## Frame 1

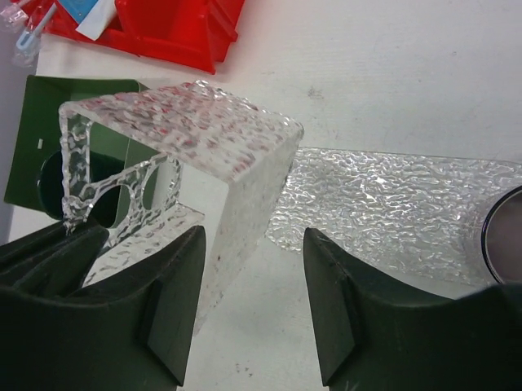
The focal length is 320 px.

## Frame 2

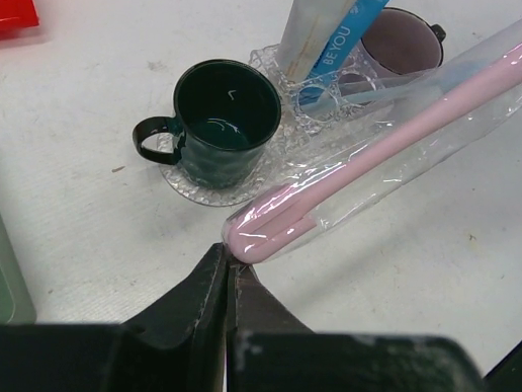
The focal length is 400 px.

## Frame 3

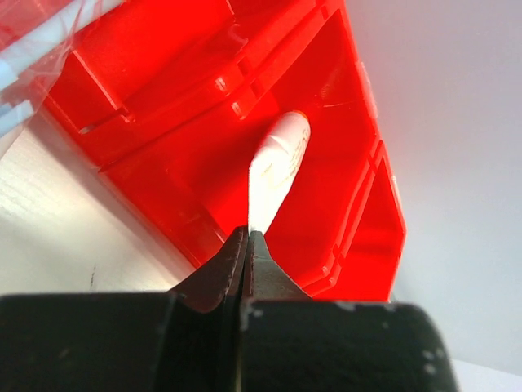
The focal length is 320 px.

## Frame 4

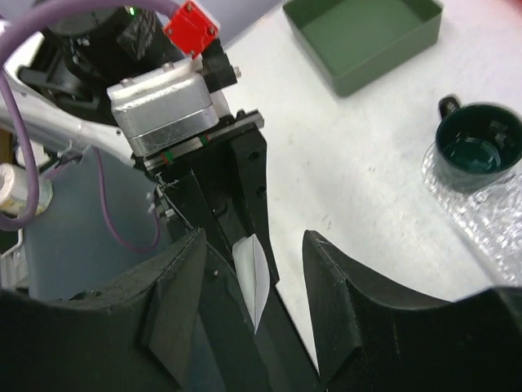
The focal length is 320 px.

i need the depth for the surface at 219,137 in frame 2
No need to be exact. Somewhere near 39 centimeters.
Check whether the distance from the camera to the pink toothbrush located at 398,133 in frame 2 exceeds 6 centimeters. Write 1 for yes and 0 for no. 1
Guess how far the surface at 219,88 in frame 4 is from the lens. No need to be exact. I'd say 15 centimeters.
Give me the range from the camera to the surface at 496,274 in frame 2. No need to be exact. Around 42 centimeters.
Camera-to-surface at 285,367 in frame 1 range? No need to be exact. Somewhere near 35 centimeters.
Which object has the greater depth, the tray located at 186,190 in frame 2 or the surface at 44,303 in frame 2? Probably the tray located at 186,190 in frame 2.
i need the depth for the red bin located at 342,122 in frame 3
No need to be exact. Around 26 centimeters.
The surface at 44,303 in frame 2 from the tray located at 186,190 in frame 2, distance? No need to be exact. 15 centimeters or so.
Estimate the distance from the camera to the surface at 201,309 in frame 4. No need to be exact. The depth is 52 centimeters.
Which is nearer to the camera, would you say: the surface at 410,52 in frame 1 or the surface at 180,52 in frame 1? The surface at 410,52 in frame 1 is nearer the lens.
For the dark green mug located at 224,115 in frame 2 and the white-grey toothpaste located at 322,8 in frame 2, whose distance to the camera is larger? the dark green mug
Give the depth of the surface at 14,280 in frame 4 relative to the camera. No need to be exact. That's 73 centimeters.
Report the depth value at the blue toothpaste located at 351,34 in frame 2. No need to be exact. Depth: 35 centimeters.
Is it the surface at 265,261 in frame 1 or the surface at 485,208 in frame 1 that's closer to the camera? The nearer one is the surface at 485,208 in frame 1.
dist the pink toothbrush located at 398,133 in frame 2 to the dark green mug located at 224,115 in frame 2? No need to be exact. About 28 centimeters apart.
